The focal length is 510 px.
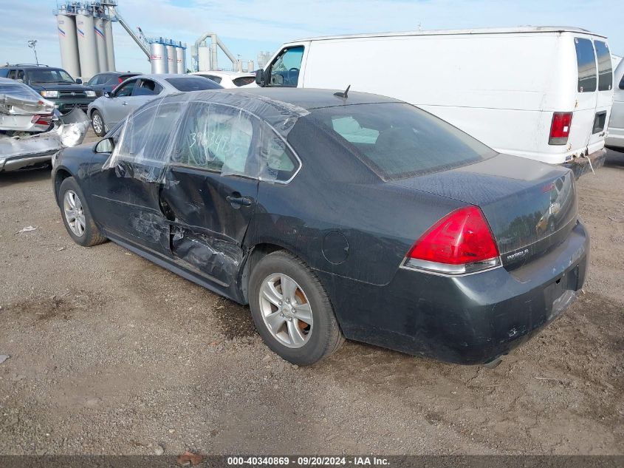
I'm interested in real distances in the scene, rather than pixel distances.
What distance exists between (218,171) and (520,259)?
195cm

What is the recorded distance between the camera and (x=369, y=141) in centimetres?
311

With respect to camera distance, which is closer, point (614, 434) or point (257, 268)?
point (614, 434)

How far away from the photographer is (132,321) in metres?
3.73

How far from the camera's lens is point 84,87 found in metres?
16.2

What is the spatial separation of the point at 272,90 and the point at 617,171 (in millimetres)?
8403

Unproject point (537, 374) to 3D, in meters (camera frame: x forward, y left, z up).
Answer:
(3.06, -1.36, -0.85)

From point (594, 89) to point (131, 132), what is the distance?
18.7 feet

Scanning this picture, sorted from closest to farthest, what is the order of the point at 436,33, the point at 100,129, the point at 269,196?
the point at 269,196 → the point at 436,33 → the point at 100,129

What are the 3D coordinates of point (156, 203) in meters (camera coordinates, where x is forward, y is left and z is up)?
(3.88, 1.18, 0.23)

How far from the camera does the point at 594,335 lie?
3.49 m

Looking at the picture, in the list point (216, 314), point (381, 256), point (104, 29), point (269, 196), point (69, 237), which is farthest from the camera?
point (104, 29)

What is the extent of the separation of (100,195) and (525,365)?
12.2 ft

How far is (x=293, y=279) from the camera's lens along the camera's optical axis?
293cm

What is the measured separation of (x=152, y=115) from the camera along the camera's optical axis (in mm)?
4172

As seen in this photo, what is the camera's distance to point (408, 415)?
2.72 meters

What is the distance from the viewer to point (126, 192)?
421 cm

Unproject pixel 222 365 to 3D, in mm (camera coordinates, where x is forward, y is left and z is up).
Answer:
(3178, 560, -823)

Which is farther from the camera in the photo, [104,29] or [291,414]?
[104,29]

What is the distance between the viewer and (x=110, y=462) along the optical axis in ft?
7.81

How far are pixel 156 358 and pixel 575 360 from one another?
2.65 meters

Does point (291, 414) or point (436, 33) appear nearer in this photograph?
point (291, 414)

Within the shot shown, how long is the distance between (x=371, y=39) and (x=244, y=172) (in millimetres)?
5139
